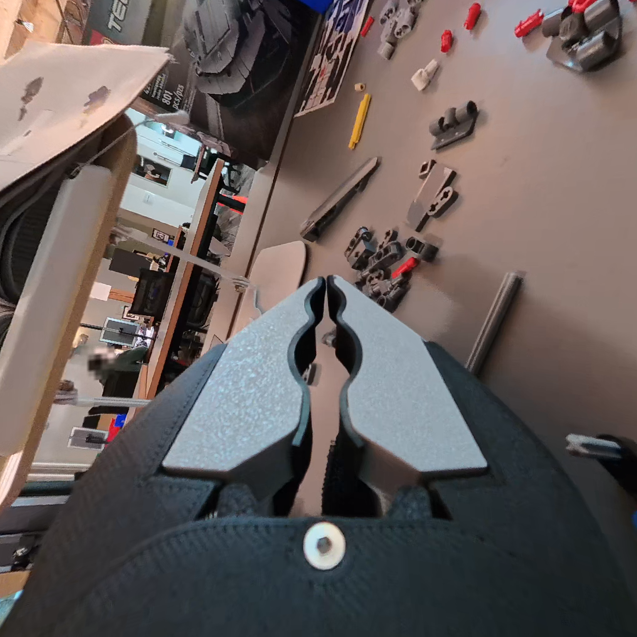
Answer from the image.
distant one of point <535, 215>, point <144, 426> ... point <535, 215>
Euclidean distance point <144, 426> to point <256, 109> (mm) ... 562
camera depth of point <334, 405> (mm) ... 197
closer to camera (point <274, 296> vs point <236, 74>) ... point <274, 296>
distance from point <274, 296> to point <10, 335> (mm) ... 195
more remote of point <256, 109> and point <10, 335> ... point <256, 109>
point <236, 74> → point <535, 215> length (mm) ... 529
